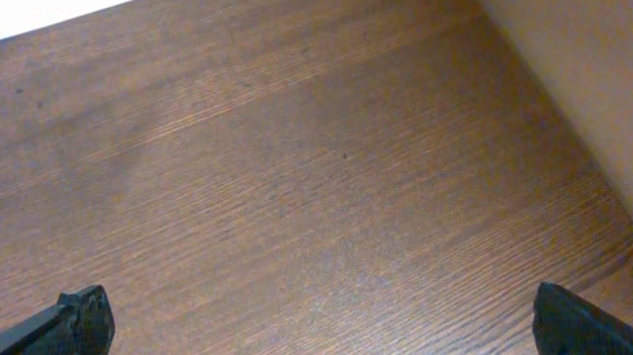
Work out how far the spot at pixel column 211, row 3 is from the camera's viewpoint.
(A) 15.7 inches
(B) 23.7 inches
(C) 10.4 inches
A
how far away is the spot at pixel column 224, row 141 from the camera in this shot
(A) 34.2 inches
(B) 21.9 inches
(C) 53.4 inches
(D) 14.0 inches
D
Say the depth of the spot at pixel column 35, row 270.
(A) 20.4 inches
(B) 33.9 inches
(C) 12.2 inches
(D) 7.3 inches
C
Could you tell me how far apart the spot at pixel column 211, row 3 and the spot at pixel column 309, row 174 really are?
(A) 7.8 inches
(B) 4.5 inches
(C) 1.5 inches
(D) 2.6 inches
A
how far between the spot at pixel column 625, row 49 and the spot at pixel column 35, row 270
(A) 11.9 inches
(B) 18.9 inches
B
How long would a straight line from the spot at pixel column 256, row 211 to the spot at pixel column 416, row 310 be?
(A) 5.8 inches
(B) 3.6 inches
A
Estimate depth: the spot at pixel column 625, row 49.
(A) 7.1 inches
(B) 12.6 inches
B
